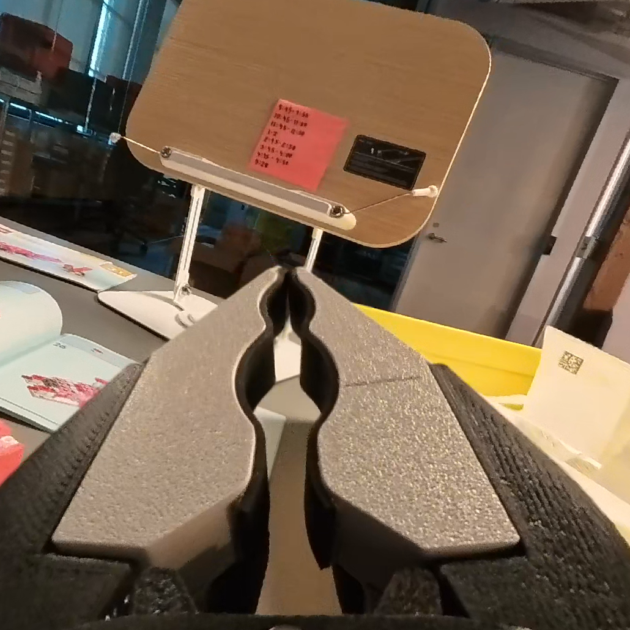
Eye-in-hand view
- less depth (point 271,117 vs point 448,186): point 271,117
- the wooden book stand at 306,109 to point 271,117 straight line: 3.6 centimetres
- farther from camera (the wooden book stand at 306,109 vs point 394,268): point 394,268
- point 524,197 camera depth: 399.1 centimetres
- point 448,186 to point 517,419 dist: 397.7 centimetres
